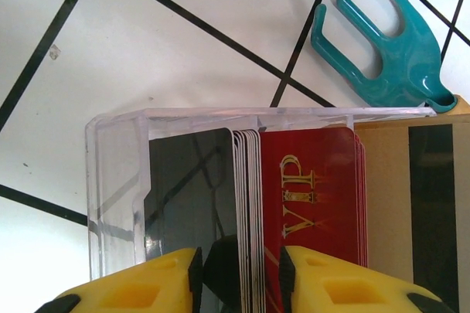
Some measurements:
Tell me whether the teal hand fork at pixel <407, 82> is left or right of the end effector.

Right.

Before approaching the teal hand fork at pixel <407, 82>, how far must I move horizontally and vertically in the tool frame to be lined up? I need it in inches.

4.0 inches right / 1.1 inches up.

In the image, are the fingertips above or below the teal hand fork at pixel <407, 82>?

Below.

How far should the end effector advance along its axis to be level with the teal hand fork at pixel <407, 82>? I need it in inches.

Around 4.4 inches.

